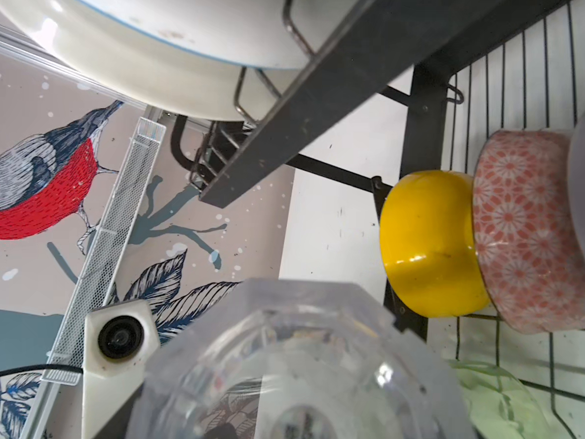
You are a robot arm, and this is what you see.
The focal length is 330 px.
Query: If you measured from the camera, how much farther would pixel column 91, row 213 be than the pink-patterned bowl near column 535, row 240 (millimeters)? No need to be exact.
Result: 511mm
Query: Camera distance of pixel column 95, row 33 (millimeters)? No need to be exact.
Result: 109mm
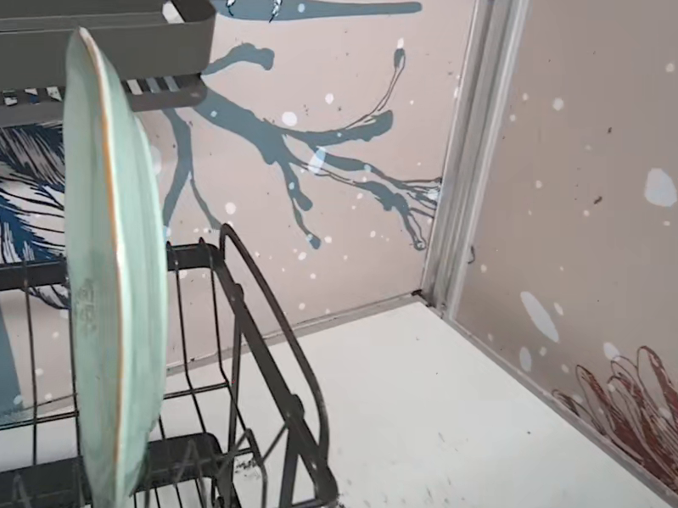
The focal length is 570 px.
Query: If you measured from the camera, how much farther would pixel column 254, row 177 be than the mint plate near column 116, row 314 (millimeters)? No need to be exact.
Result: 471mm
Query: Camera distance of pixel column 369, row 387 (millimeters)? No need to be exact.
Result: 658mm
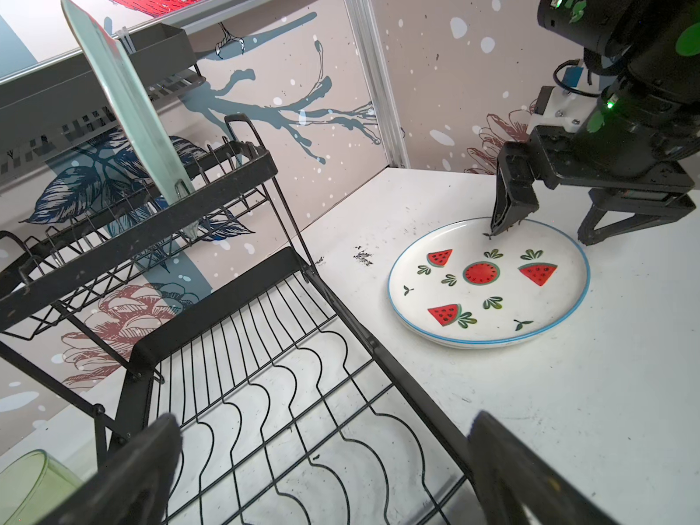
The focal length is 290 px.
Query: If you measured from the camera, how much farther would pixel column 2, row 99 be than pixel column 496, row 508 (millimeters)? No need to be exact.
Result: 252mm
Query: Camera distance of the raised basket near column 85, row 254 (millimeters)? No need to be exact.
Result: 186mm
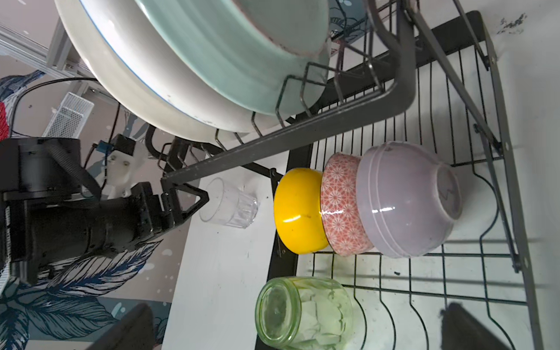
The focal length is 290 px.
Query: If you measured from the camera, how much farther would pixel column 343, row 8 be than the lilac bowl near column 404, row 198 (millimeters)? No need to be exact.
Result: 283mm
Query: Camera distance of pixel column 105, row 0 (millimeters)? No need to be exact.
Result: 137mm
